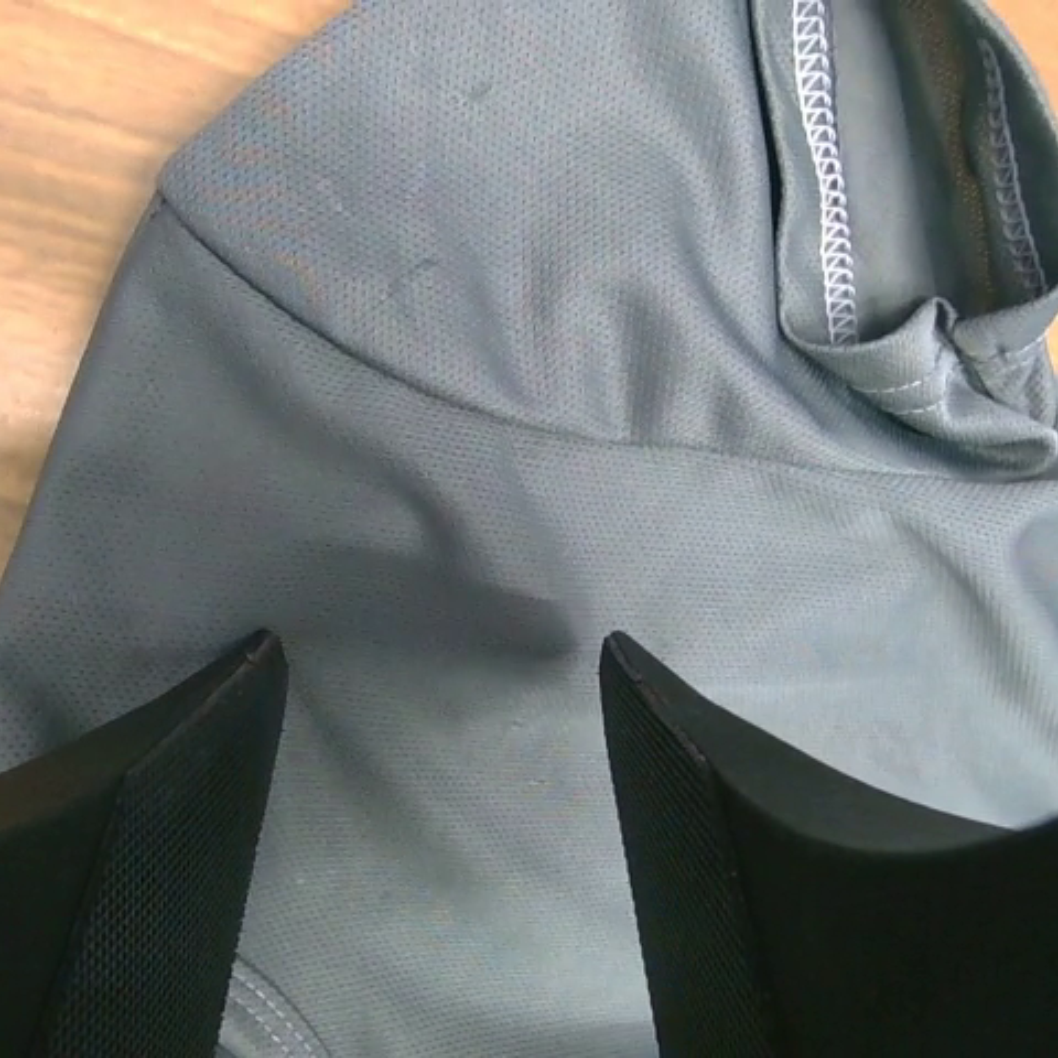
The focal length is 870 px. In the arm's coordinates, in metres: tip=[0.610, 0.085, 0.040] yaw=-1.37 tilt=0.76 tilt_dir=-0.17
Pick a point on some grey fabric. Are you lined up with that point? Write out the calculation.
Grey fabric: pixel (538, 329)
Going straight down, the gripper lands at: (416, 629)
Gap right in the picture ≈ 0.023 m
Gap up in the picture ≈ 0.054 m
Picture right, in the arm's axes = (cos(yaw), sin(yaw)) = (cos(-1.37), sin(-1.37)) = (0.199, -0.980)
Picture up, in the arm's axes = (-sin(yaw), cos(yaw)) = (0.980, 0.199)
Move = gap right × picture right + gap up × picture up = 0.023 × (0.199, -0.980) + 0.054 × (0.980, 0.199) = (0.057, -0.012) m
Target = tip + move = (0.610, 0.085) + (0.057, -0.012) = (0.667, 0.073) m
Distance to move = √(0.057² + (-0.012)²) = 0.058 m
Lined up (within 0.02 m)? 0.058 ≥ 0.02, so no
